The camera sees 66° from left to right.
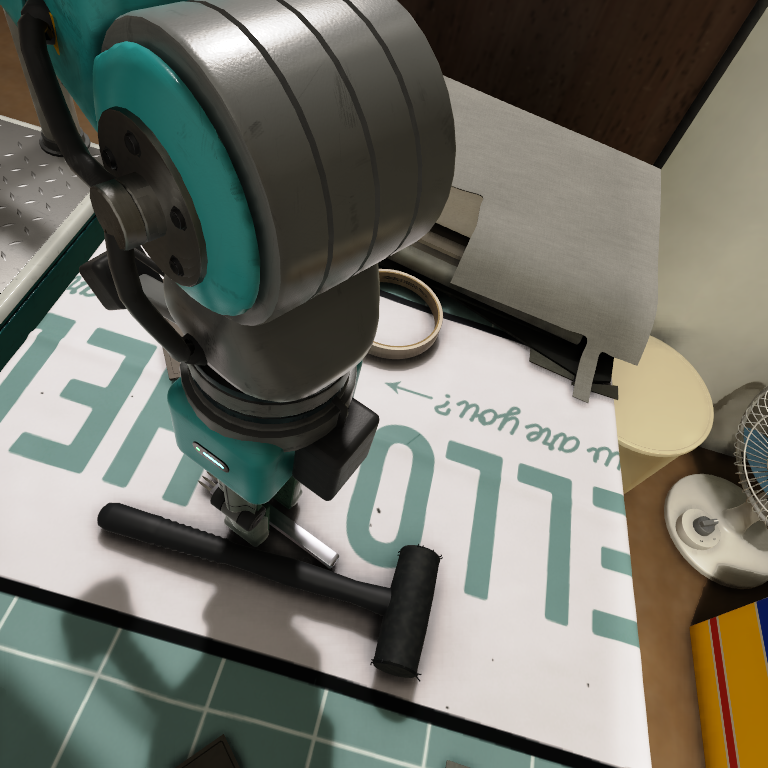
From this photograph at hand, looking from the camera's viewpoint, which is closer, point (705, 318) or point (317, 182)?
point (317, 182)

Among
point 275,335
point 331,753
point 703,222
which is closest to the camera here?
point 275,335

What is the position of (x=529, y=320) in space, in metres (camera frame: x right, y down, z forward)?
(0.117, -0.051, 0.476)

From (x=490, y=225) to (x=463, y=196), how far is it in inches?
1.70

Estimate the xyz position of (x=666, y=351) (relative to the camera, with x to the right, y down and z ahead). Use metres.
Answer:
(0.442, -0.051, 0.923)

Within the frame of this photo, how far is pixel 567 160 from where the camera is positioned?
57.2cm

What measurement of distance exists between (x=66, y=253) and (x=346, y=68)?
887 mm

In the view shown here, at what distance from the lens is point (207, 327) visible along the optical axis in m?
0.18

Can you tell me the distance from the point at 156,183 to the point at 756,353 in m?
1.03

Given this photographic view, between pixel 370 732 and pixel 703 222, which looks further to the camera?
pixel 703 222

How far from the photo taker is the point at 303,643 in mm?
325

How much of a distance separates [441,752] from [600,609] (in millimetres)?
131

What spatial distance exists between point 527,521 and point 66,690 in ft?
0.91

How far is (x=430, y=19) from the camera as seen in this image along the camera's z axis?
0.69 m

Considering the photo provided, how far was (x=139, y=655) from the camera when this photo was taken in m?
0.31

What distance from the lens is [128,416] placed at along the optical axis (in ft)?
1.25

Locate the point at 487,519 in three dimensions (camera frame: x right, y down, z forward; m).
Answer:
(0.068, 0.089, 0.388)

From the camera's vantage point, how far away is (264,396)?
0.19m

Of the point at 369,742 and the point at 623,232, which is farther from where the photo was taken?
the point at 623,232

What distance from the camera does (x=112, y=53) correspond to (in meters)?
0.13

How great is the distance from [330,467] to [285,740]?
165 millimetres

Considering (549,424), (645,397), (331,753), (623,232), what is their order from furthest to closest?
(645,397)
(623,232)
(549,424)
(331,753)

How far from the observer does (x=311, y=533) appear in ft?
1.18
